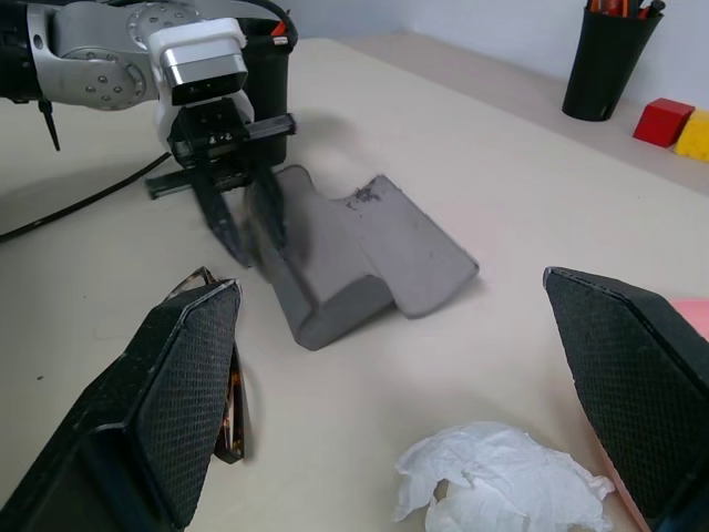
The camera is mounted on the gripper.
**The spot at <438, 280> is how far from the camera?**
29 centimeters

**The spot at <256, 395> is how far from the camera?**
23 centimeters

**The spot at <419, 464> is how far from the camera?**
18 centimeters

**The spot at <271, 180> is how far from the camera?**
29 centimeters

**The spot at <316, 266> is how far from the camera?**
27 centimeters

